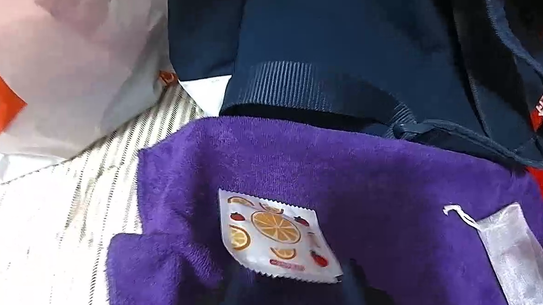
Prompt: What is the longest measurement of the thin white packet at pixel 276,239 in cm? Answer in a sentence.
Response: The length of the thin white packet at pixel 276,239 is about 6.8 cm.

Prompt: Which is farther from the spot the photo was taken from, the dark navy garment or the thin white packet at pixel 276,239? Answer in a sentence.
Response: Measured from the camera, the farther of the dark navy garment and the thin white packet at pixel 276,239 is the dark navy garment.

